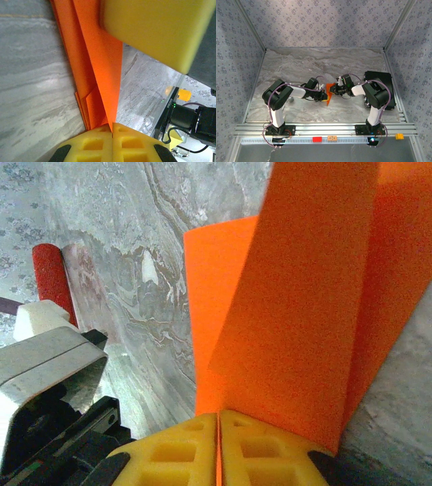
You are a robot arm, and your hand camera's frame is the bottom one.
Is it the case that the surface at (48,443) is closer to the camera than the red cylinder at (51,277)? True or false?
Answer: True.
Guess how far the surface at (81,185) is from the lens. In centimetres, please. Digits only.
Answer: 23.4
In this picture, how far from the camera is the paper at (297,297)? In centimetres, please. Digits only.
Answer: 6.1
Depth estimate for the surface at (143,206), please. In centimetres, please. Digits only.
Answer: 13.2
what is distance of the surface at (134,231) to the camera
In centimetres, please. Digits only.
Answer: 14.8
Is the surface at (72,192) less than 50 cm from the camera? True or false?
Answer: True.
